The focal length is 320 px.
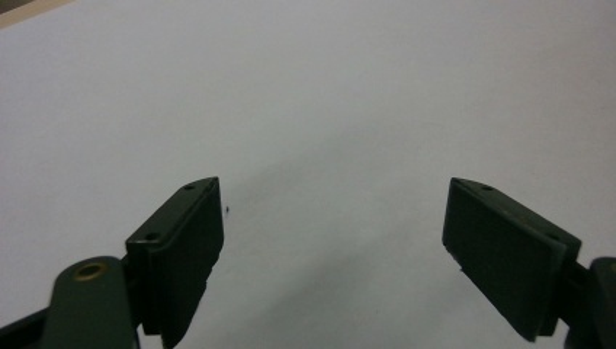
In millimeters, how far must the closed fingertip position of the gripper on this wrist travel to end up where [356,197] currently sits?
43

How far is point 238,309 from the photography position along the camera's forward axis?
131 millimetres

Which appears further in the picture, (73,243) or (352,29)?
(352,29)

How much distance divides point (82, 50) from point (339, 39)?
0.675ft

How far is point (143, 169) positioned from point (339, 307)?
130 millimetres

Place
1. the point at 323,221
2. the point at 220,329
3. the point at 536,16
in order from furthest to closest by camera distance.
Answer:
the point at 536,16, the point at 323,221, the point at 220,329

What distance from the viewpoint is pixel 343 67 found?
20.5cm

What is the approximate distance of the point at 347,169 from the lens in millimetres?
163

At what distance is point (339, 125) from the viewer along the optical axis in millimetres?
179

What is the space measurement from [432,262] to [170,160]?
0.145 m

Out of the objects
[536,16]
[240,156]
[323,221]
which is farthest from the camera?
[536,16]

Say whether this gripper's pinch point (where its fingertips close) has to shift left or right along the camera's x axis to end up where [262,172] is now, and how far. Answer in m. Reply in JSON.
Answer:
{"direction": "left", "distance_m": 0.034}

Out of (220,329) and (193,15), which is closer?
(220,329)

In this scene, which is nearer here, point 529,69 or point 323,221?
point 323,221

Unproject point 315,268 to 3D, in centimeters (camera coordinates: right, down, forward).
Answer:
(0.4, 4.1, 13.7)

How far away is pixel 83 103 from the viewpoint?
0.214 m

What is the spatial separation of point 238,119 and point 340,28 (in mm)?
106

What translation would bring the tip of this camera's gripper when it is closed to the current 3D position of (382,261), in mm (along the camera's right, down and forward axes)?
(22, 31, 23)

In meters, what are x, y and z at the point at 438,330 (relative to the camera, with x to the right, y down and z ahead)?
(0.050, 0.060, 0.119)

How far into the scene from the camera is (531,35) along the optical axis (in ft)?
0.666

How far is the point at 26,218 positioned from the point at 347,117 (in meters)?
0.184

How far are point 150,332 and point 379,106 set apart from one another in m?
0.157

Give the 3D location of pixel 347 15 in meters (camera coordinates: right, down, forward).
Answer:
(0.031, -0.120, 0.237)

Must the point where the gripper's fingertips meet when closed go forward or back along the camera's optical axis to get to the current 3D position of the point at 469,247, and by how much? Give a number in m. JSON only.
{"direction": "back", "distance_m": 0.027}

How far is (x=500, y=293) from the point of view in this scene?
0.249ft

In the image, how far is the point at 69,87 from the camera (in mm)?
226

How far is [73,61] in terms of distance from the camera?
0.243 meters
